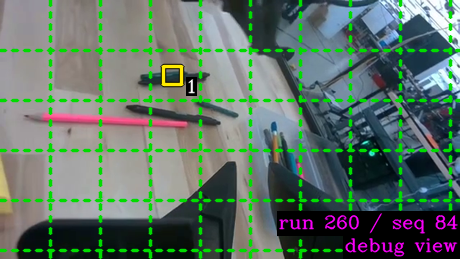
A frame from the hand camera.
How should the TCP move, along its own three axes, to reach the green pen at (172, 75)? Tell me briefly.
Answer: Should be 0.099 metres left, 0.009 metres up and 0.266 metres forward.
